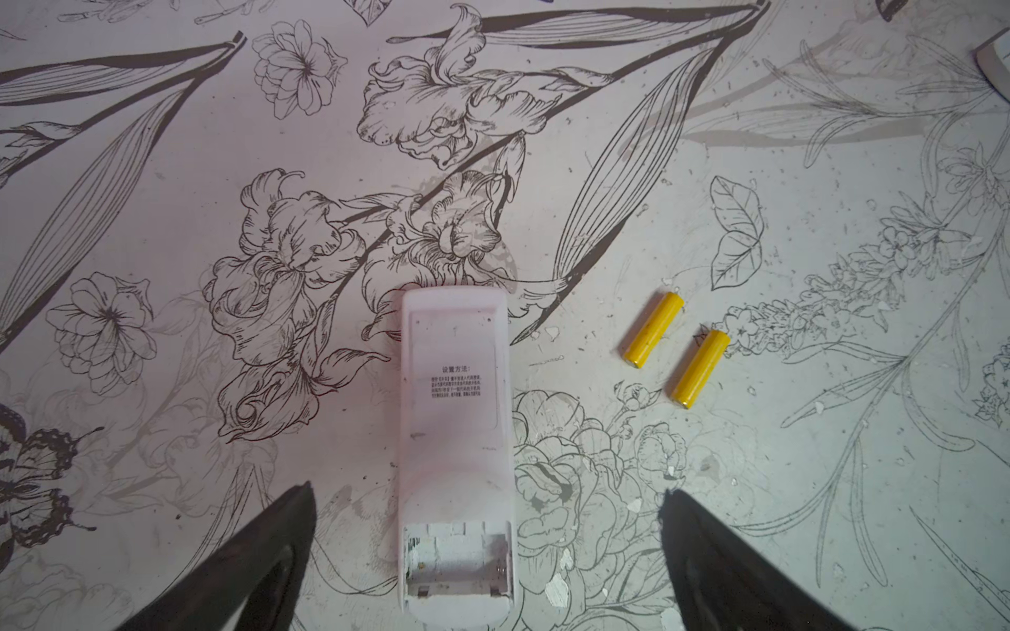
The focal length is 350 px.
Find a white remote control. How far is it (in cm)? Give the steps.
Pixel: (456, 416)
Endpoints: (397, 457), (512, 456)
Span in the image = sqrt((512 - 397)**2 + (457 - 456)**2) = 115 px
Actual span ~ 5.5 cm
Depth = focal length * actual span / span in the image = 350 * 5.5 / 115 = 16.7 cm
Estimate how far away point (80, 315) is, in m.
0.195
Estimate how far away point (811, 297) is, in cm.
20.1
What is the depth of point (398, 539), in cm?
18.0
